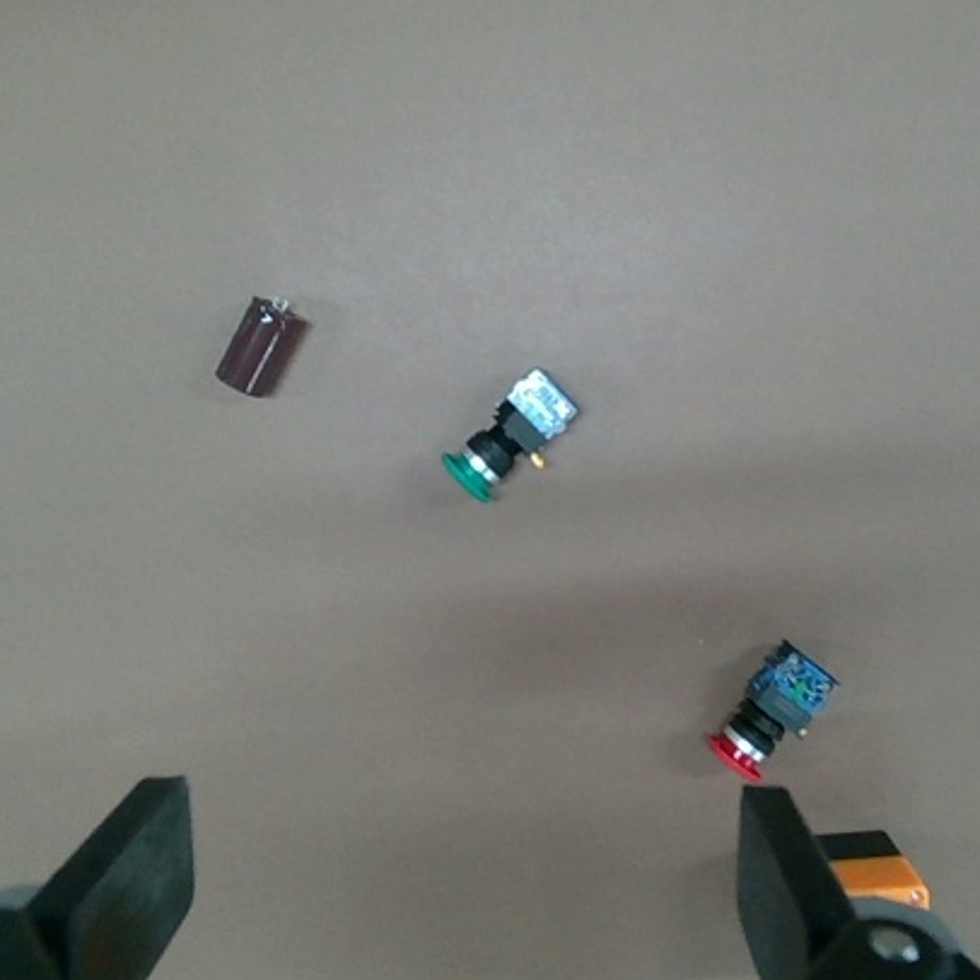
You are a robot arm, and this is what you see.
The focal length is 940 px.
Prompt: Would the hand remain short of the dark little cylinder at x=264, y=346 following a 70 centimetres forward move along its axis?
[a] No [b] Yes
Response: a

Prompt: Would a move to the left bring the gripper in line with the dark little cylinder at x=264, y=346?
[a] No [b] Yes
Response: b

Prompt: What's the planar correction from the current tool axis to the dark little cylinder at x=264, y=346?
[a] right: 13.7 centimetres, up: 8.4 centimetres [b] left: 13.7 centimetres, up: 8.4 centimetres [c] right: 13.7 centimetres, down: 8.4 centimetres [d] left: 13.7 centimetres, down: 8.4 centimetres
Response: b

